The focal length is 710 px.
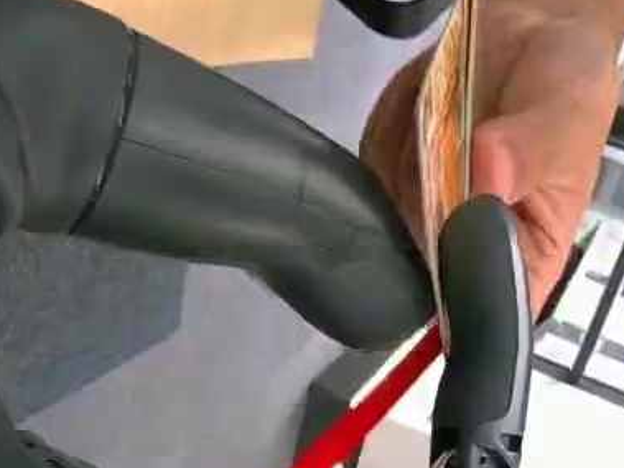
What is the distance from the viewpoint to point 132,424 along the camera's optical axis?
2.039 meters

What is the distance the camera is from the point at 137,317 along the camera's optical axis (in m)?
1.875

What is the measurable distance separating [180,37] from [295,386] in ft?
8.162

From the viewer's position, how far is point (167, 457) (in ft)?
7.453

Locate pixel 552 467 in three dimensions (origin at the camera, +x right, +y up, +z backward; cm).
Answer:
(105.5, -102.9, -294.6)

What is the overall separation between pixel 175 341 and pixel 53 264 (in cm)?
56.2

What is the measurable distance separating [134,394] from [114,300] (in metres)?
0.347

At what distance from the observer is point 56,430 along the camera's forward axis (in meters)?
1.782

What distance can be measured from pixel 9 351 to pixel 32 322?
7.2 centimetres

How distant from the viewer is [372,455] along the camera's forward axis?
118.07 inches

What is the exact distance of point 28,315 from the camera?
1558 millimetres

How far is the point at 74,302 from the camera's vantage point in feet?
5.449

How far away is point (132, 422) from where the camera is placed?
6.670 feet

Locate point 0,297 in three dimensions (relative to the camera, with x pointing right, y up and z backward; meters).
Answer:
(-0.577, -0.126, -1.482)

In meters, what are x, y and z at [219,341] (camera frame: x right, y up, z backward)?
(-0.272, -0.336, -2.265)

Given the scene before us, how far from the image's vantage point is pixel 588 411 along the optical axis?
3.371m
